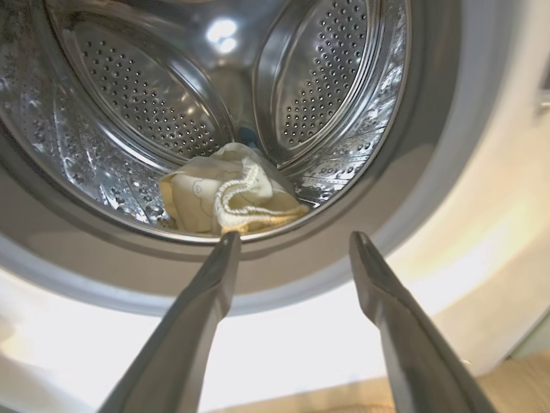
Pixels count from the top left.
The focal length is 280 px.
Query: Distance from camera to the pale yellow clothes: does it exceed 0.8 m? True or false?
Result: false
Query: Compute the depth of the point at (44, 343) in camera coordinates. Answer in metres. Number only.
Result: 0.237
